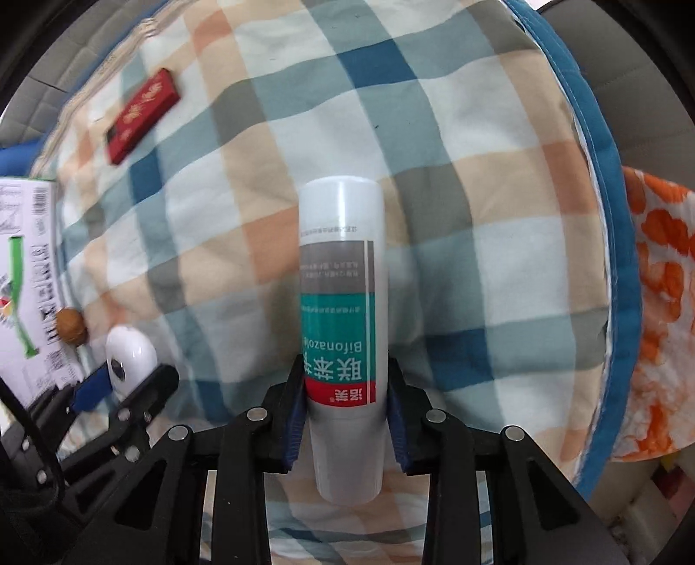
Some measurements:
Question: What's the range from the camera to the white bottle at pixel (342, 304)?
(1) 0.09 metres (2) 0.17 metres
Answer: 1

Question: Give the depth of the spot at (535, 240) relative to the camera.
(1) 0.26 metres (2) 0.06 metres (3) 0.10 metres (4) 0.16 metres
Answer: 3

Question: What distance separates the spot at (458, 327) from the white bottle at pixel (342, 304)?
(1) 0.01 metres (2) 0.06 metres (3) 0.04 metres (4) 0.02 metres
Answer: 2

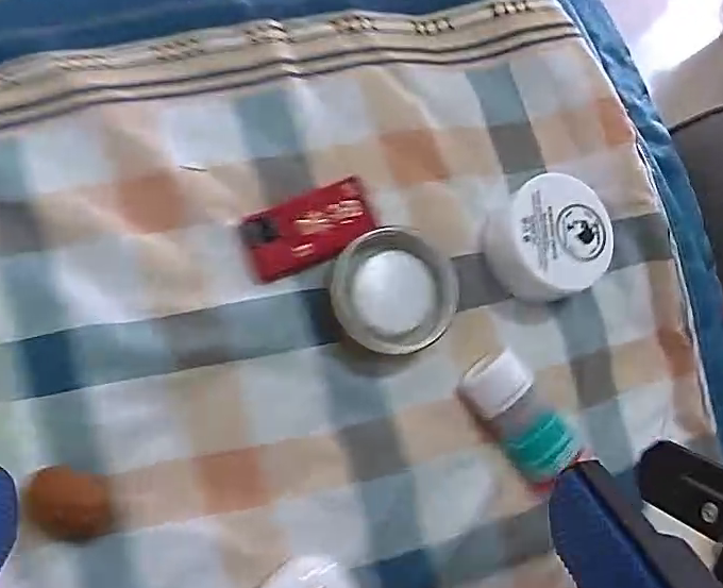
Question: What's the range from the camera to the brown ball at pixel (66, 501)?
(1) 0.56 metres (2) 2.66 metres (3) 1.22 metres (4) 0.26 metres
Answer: 4

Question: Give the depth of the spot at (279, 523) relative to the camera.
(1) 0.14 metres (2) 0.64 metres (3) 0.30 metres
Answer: 3

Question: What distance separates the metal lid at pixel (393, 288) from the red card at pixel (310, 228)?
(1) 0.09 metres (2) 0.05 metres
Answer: 2

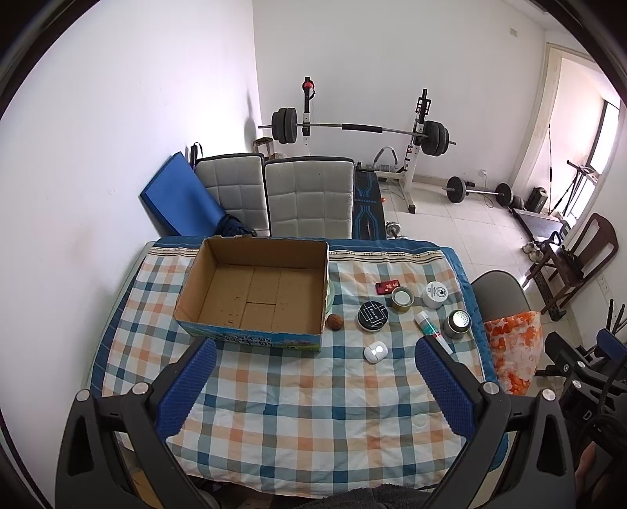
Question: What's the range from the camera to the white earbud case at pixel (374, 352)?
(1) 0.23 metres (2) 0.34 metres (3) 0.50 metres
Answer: 3

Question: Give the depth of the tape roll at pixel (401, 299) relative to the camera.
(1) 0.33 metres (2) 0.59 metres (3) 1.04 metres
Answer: 2

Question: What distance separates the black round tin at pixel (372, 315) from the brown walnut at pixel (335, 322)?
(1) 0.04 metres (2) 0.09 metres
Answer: 2

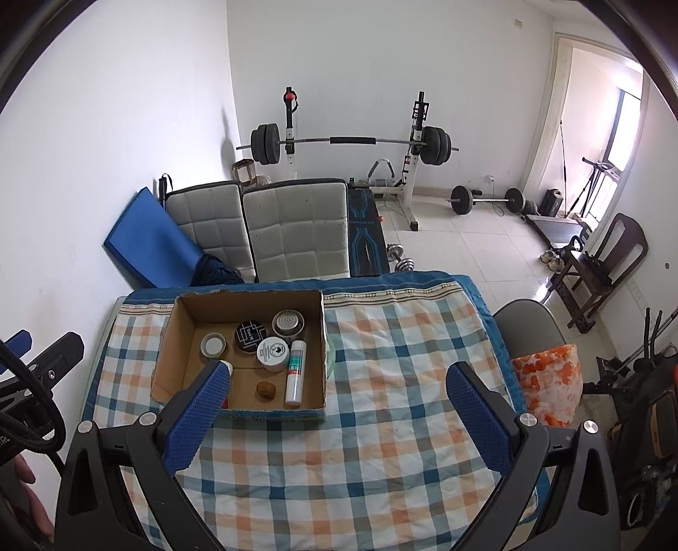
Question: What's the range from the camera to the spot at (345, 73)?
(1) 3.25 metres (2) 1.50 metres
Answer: 2

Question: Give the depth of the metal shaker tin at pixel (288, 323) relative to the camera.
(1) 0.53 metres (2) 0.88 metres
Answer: 1

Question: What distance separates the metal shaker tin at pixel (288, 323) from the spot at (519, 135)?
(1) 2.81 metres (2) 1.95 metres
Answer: 1

